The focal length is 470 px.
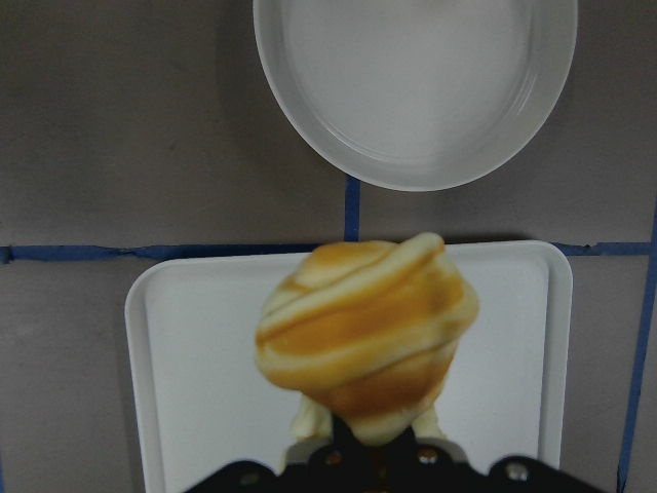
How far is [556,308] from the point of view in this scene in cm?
35.1

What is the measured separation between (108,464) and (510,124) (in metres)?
0.35

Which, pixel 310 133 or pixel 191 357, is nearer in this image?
pixel 310 133

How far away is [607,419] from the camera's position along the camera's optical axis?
1.240ft

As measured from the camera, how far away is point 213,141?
295mm

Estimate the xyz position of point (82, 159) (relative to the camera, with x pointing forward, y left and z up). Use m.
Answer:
(0.286, 0.152, 0.051)

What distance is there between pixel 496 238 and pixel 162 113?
236 millimetres

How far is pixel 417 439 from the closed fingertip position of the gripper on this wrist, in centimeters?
3.7

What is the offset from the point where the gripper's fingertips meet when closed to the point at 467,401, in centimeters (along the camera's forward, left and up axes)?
(19.5, -8.9, -5.8)

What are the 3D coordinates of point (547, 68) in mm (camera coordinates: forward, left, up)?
(303, -136, 112)

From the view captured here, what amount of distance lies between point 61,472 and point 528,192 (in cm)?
37.4

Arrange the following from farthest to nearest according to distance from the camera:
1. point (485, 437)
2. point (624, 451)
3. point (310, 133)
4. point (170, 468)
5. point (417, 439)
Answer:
point (624, 451) > point (485, 437) > point (170, 468) > point (310, 133) > point (417, 439)

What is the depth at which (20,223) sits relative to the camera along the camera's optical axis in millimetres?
287

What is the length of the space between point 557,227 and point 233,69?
0.25 metres

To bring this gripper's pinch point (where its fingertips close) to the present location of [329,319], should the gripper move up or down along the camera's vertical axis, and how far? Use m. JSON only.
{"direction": "up", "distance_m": 0.041}

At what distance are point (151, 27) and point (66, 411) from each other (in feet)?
0.82

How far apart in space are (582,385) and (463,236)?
0.520ft

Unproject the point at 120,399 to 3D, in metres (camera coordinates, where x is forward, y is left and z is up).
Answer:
(0.316, 0.143, -0.104)

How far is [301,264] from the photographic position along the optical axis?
0.13 meters

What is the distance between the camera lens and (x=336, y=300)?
121 millimetres

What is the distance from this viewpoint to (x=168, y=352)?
0.31 meters

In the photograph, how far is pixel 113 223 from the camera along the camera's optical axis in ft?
0.97

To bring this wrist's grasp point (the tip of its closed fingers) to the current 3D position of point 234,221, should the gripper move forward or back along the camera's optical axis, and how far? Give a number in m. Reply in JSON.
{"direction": "forward", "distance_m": 0.147}

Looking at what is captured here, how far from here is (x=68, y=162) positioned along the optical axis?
28.5 centimetres

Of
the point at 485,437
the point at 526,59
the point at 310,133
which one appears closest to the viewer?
the point at 310,133

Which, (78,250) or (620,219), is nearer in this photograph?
(78,250)

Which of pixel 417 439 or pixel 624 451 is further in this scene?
pixel 624 451
